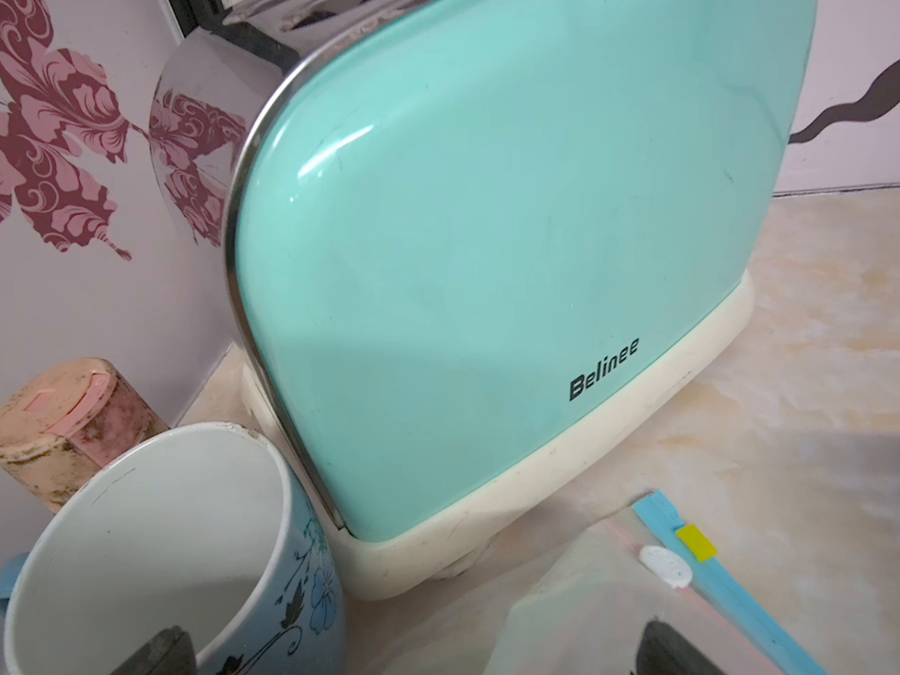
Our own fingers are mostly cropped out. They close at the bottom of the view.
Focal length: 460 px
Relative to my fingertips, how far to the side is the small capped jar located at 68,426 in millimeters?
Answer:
113 left
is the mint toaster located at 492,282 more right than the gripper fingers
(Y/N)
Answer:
Y
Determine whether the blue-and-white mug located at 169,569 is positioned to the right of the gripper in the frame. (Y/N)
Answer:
N
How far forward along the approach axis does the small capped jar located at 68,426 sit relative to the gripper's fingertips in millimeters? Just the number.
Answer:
71
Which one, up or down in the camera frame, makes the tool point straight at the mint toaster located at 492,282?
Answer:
up
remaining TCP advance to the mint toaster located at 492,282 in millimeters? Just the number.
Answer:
78
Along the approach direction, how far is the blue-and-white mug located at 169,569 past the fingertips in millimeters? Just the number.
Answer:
52
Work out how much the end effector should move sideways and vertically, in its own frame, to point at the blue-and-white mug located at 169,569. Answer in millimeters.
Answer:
81 left / 33 down
